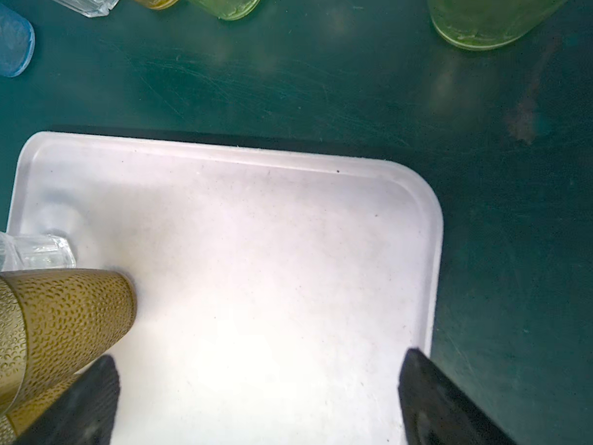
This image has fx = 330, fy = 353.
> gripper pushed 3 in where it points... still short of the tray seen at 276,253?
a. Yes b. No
a
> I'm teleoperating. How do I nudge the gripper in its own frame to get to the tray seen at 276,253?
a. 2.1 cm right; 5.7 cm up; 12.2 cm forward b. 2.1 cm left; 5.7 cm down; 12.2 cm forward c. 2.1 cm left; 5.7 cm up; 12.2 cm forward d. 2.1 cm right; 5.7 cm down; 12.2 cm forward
d
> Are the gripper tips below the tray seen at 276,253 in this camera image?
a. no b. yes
b
